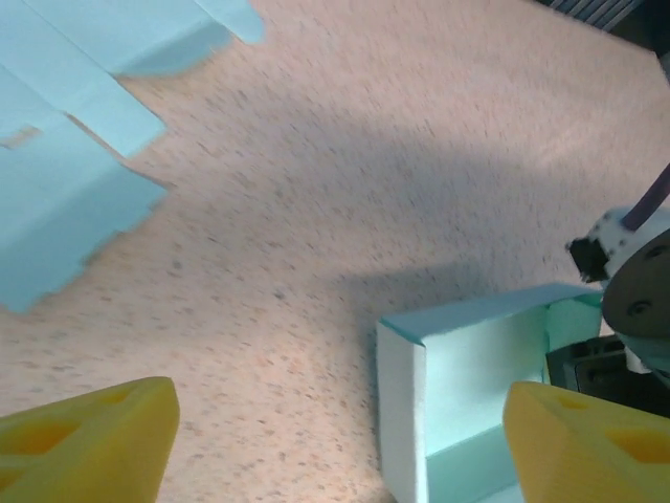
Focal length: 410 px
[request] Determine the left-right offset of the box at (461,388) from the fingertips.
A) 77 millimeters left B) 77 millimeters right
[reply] B)
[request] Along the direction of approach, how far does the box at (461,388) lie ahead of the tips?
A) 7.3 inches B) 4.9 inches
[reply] B)
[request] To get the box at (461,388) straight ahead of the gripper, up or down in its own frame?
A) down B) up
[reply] A)
